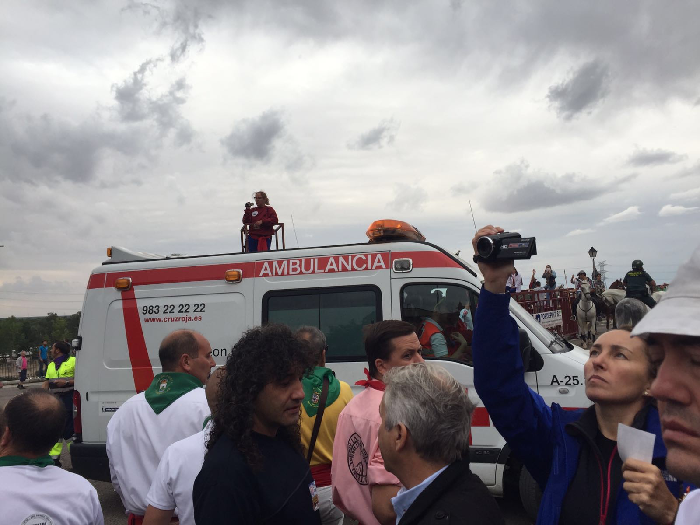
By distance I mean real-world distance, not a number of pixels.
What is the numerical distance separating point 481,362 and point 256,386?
807 mm

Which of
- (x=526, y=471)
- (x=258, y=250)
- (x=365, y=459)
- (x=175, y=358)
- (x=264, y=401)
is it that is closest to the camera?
(x=264, y=401)

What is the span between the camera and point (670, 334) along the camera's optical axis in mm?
838

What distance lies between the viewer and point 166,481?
7.38 ft

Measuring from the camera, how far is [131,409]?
9.96 ft

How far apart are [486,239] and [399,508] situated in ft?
2.93

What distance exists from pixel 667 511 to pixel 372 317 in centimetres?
410

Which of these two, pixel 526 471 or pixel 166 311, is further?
pixel 166 311

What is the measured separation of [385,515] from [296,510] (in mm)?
382

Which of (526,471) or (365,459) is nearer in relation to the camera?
(365,459)

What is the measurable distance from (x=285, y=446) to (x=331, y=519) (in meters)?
0.79

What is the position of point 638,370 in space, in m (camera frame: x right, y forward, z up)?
(0.99, 1.93, -0.37)

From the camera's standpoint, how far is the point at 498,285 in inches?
73.5

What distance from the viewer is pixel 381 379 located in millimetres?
2762

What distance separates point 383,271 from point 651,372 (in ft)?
11.9

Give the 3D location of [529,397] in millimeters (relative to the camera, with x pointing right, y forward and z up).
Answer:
(650, 2037, -491)

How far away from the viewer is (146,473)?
2.96 meters

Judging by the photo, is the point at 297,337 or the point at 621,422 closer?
the point at 621,422

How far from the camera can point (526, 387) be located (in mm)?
2049

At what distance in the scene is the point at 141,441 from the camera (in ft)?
9.70

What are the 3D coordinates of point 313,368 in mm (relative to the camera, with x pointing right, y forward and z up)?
(-164, 2498, -472)

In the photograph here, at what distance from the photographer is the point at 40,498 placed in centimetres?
216

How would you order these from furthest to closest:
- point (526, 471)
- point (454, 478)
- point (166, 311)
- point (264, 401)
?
point (166, 311)
point (526, 471)
point (264, 401)
point (454, 478)
